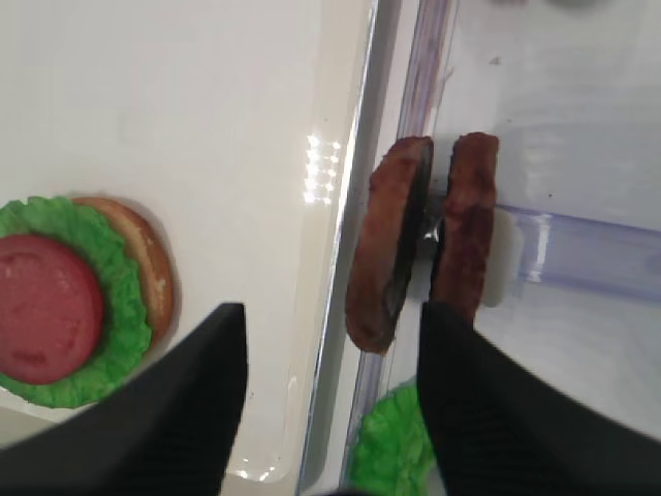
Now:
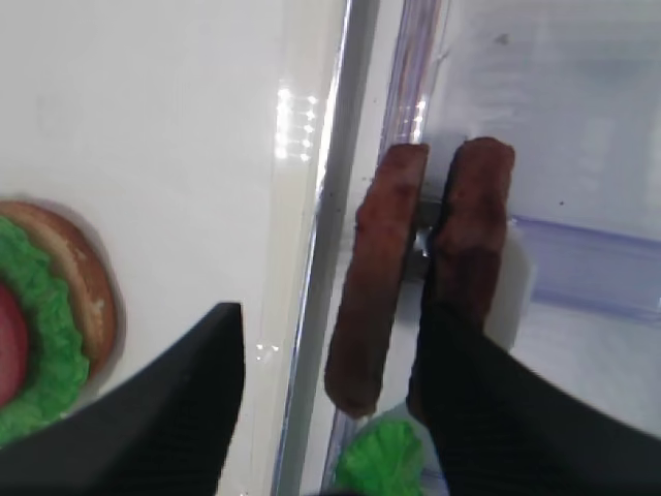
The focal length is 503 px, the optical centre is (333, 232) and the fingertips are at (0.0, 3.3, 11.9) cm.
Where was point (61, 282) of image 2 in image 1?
[133, 262]
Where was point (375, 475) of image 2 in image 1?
[393, 437]
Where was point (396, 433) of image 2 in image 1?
[410, 398]
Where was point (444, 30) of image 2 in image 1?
[448, 55]
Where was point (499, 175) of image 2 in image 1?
[487, 157]
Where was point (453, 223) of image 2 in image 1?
[455, 192]
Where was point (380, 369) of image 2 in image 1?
[394, 312]
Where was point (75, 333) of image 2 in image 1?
[142, 305]
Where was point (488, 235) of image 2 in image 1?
[482, 198]
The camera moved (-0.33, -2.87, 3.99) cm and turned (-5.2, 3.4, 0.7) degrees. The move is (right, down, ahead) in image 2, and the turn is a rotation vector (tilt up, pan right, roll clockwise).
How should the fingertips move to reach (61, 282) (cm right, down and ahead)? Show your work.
Match in image 1: (133, 262)
Lens distortion: small
Corrected for the turn = (133, 262) rotated by (5.2, -3.4, -0.7) degrees = (98, 219)
Parallax in y = 219 - 282 = -63 px
Pixels from centre = 219 - 232 = -13 px
Depth = (focal length * move down - pixels from centre * move ahead) / parallax = (503 * (-2.87) - (-13) * 3.99) / (-63) = (-1443.61 - (-51.87)) / (-63) = -1391.74 / (-63) = 22.1 cm
Right of the camera: about -11.8 cm
Down from the camera: about 2.2 cm
Offset = (right, down, depth) - fingertips = (-11.8, 2.2, 22.1) - (0.0, 3.3, 11.9) = (-11.8, -1.1, 10.2) cm
Between the fingers? no
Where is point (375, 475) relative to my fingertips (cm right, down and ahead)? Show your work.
Match in image 1: (393, 437)
Lens distortion: small
Corrected for the turn = (393, 437) rotated by (5.2, -3.4, -0.7) degrees = (364, 384)
Parallax in y = 384 - 475 = -91 px
Pixels from centre = 384 - 232 = 152 px
Depth = (focal length * move down - pixels from centre * move ahead) / parallax = (503 * (-2.87) - 152 * 3.99) / (-91) = (-1443.61 - 606.48) / (-91) = -2050.09 / (-91) = 22.5 cm
Right of the camera = (x - centre x) * depth / focal length = (375 - 333) * 22.5 / 503 = 1.9 cm
Down from the camera = (y - centre y) * depth / focal length = (475 - 232) * 22.5 / 503 = 10.9 cm
Offset = (right, down, depth) - fingertips = (1.9, 10.9, 22.5) - (0.0, 3.3, 11.9) = (1.9, 7.6, 10.6) cm
Between the fingers? no
